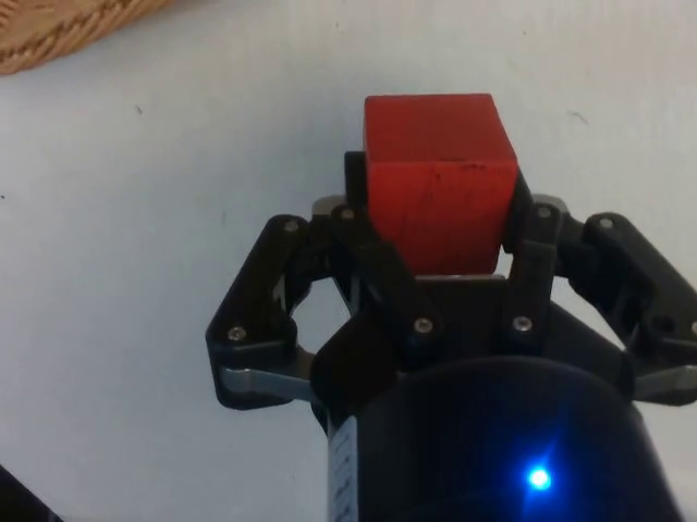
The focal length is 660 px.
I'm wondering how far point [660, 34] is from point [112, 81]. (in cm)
30.5 centimetres.

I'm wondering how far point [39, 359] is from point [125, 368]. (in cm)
6.4 centimetres.

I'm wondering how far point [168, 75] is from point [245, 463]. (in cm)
36.5 centimetres.

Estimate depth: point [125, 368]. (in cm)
52.2 centimetres.

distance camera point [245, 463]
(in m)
0.604 metres.

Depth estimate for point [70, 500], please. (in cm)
63.5 centimetres.

